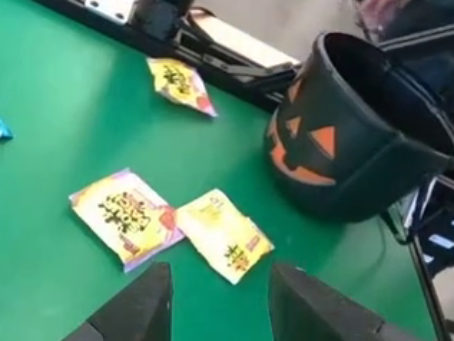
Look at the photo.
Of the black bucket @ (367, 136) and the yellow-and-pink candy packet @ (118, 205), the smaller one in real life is the yellow-and-pink candy packet.
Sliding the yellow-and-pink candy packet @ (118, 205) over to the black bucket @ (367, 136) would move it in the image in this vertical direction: up.
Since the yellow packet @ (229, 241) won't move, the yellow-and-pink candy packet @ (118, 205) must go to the right in the image to meet it.
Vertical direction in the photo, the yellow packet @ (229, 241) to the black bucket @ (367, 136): up.
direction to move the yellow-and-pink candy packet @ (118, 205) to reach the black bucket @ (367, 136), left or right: right
